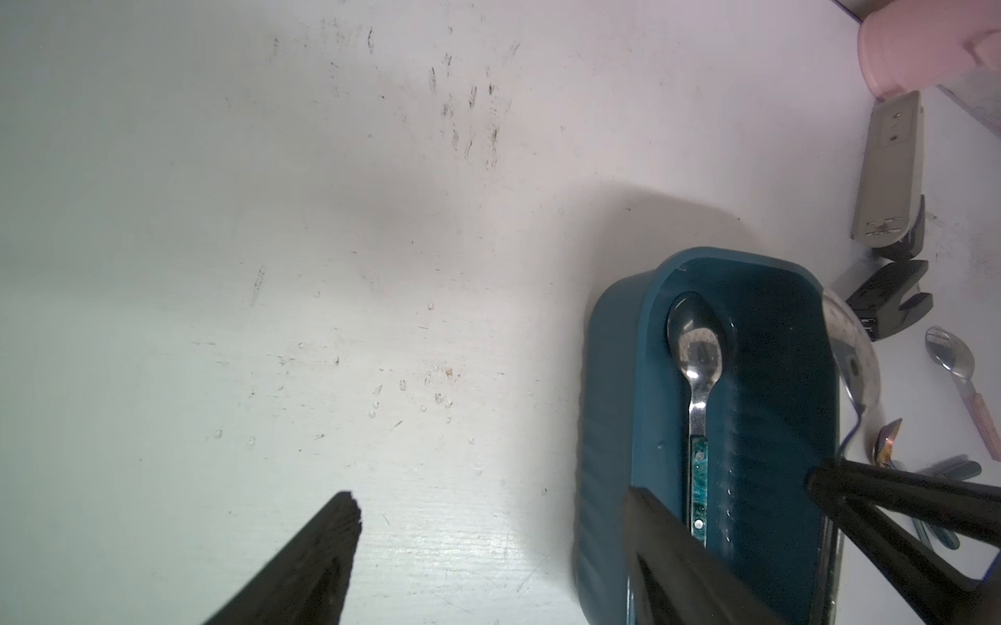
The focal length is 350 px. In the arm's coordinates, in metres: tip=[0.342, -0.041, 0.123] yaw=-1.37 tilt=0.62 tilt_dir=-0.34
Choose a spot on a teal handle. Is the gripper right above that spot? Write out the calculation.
Teal handle: pixel (696, 444)
Spot straight below the gripper: (427, 411)
Gap right in the image ≈ 0.191 m
Gap up in the image ≈ -0.033 m
Image right, in the arm's axes = (cos(yaw), sin(yaw)) = (cos(-1.37), sin(-1.37)) = (0.199, -0.980)
Image up, in the arm's axes = (-sin(yaw), cos(yaw)) = (0.980, 0.199)
Move = gap right × image right + gap up × image up = 0.191 × (0.199, -0.980) + (-0.033) × (0.980, 0.199) = (0.006, -0.194) m
Target = tip + move = (0.342, -0.041) + (0.006, -0.194) = (0.348, -0.235) m
Distance to move = √(0.006² + (-0.194)²) = 0.194 m
Lined up (within 0.02 m)? 0.194 ≥ 0.02, so no
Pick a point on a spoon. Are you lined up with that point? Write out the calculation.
Spoon: pixel (696, 341)
Spot straight below the gripper: (427, 411)
Gap right in the image ≈ 0.189 m
Gap up in the image ≈ 0.036 m
Image right, in the arm's axes = (cos(yaw), sin(yaw)) = (cos(-1.37), sin(-1.37)) = (0.199, -0.980)
Image up, in the arm's axes = (-sin(yaw), cos(yaw)) = (0.980, 0.199)
Move = gap right × image right + gap up × image up = 0.189 × (0.199, -0.980) + 0.036 × (0.980, 0.199) = (0.073, -0.178) m
Target = tip + move = (0.342, -0.041) + (0.073, -0.178) = (0.415, -0.219) m
Distance to move = √(0.073² + (-0.178)²) = 0.192 m
Lined up (within 0.02 m)? 0.192 ≥ 0.02, so no
